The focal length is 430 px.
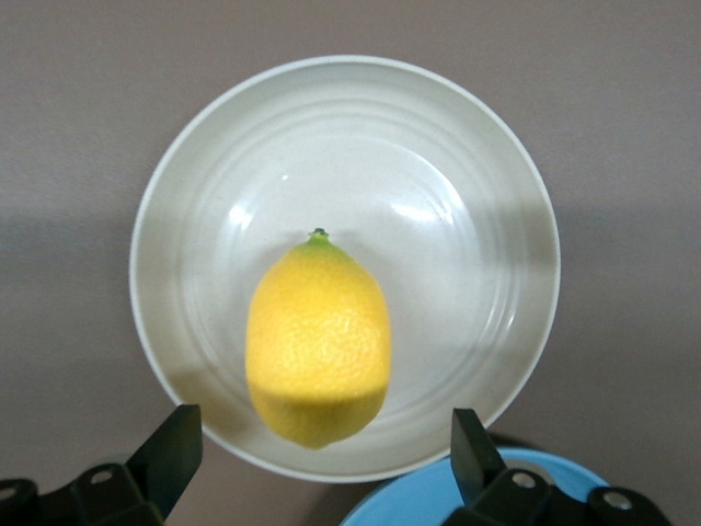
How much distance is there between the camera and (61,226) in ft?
0.67

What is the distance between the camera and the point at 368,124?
20.0 centimetres

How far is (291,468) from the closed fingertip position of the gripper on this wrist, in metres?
0.06

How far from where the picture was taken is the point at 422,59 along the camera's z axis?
0.690ft

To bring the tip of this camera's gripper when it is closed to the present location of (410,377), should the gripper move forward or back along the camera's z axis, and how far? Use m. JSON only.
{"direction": "forward", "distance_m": 0.057}

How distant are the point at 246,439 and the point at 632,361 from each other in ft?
0.72

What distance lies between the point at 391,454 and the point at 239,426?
0.257 feet

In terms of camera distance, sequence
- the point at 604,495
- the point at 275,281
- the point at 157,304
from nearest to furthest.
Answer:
1. the point at 604,495
2. the point at 275,281
3. the point at 157,304

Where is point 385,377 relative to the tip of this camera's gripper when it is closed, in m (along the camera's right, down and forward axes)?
(0.023, -0.018, 0.007)

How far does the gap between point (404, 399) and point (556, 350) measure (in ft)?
0.30

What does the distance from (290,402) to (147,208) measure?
0.10 meters

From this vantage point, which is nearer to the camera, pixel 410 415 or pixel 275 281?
pixel 275 281

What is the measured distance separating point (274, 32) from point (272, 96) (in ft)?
0.13

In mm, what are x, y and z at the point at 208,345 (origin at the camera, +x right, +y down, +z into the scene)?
(-70, 38, 204)

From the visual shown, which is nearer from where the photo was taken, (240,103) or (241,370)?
(240,103)

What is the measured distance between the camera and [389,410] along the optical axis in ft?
0.73

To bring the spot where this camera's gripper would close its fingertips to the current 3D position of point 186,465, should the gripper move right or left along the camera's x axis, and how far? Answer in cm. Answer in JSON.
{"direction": "left", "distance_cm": 4.4}

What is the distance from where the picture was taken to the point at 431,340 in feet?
0.72

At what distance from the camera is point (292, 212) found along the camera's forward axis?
8.10 inches

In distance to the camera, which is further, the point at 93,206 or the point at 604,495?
the point at 93,206

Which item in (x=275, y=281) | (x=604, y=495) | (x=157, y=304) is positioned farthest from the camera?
(x=157, y=304)

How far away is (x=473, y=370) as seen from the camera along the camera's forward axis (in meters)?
0.22

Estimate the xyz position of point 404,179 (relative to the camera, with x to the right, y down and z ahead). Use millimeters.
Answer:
(25, -43, 208)

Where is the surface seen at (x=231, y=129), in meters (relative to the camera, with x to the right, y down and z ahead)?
(-0.054, -0.061, 0.188)

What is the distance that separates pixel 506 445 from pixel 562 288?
3.74 inches

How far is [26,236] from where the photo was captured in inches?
7.96

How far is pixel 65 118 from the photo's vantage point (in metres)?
0.20
